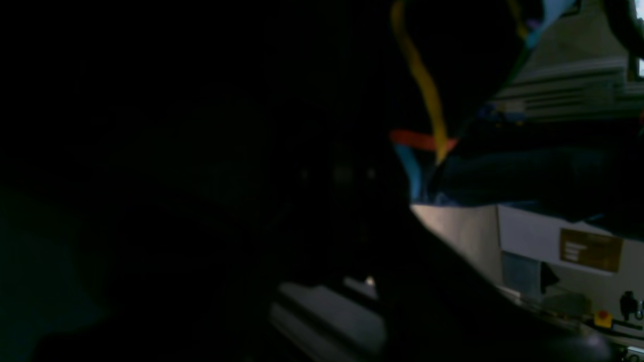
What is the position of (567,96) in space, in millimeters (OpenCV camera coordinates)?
(585, -200, 657)

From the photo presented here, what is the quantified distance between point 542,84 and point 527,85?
0.117ft

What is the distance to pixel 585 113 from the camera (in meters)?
0.639

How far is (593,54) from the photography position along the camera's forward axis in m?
0.591

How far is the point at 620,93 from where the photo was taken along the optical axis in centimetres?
57.6

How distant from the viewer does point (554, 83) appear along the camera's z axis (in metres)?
0.669

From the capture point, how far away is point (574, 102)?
0.648 metres

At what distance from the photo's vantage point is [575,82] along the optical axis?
2.087ft

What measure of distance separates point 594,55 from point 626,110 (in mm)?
134

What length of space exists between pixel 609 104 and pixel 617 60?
0.296 feet

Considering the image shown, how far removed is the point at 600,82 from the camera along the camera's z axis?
59.7 centimetres

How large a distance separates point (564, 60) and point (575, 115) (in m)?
0.133

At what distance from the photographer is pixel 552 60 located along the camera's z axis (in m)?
0.655

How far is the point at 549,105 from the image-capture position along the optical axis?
69.3cm

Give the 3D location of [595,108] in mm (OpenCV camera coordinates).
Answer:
(621, -164, 622)

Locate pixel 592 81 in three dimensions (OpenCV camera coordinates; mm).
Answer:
(601, -223, 610)
